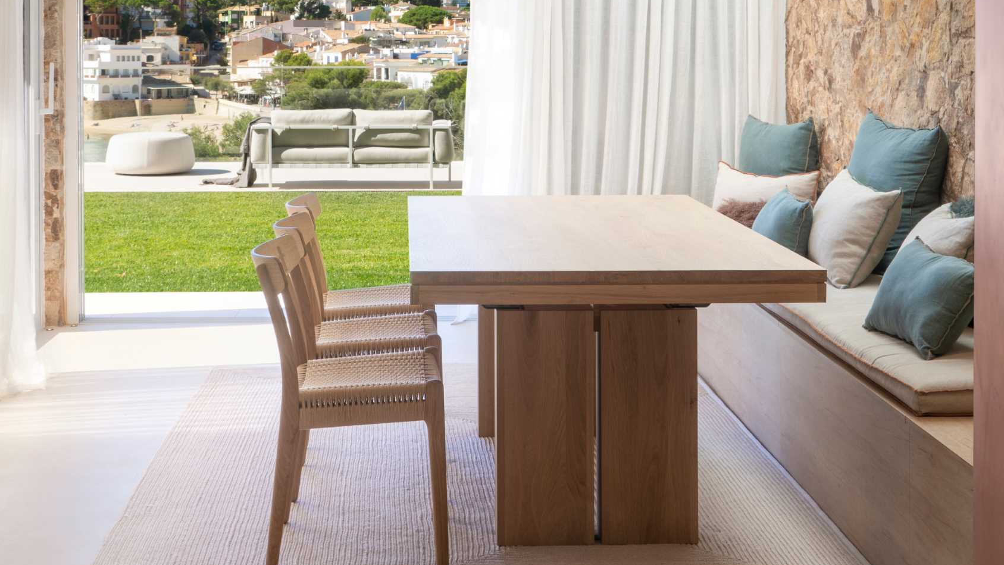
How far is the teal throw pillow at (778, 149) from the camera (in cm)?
576.6
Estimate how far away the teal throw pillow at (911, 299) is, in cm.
338.3
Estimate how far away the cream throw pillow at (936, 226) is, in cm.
369.9
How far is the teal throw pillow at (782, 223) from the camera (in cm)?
481.2
